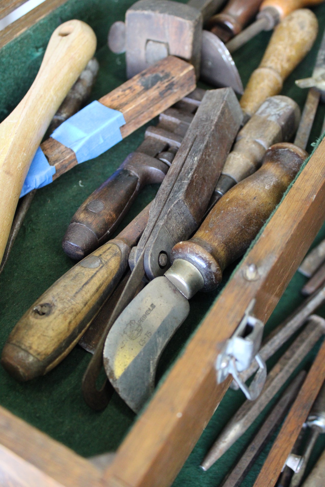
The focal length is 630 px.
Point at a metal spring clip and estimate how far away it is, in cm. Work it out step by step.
Location: (243, 354)
Endpoints: (246, 397), (252, 300)
Span in pixels = √((252 − 246)² + (397 − 300)²) = 97 px
Physical span ≈ 5.7 cm
Depth = focal length × physical span ÷ span in pixels = 630 × 5.7 ÷ 97 = 37.0 cm
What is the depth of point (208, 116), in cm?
50.2
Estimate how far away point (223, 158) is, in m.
0.501
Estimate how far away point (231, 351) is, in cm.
36.2
